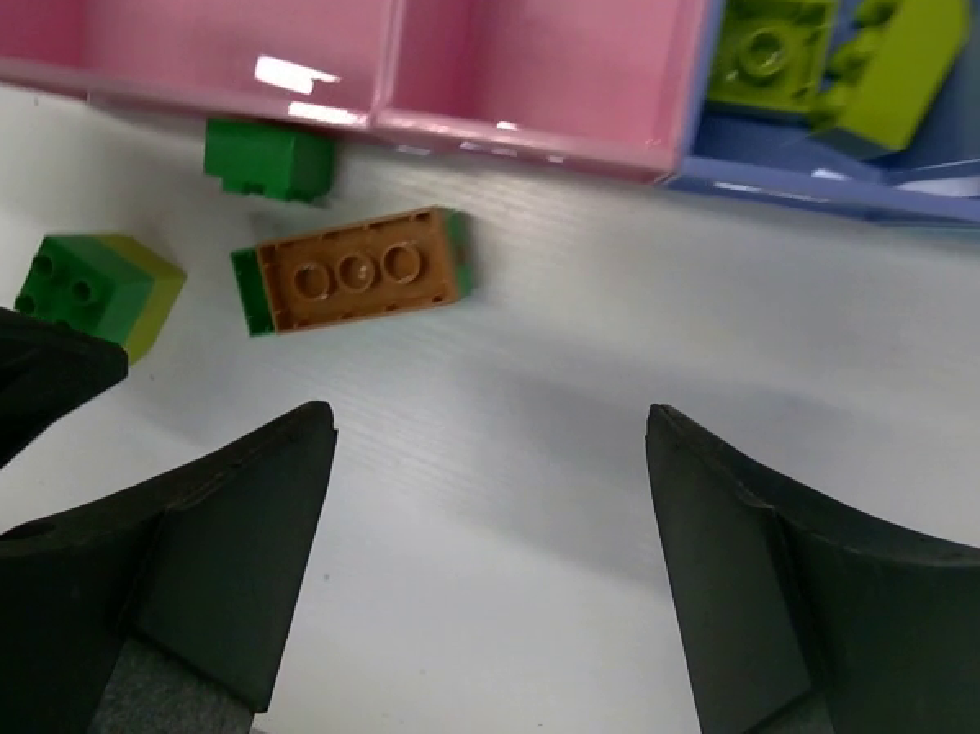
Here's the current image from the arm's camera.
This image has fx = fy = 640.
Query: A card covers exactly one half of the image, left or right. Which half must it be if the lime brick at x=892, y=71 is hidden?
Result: Right.
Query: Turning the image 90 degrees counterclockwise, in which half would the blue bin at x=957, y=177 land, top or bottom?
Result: Top.
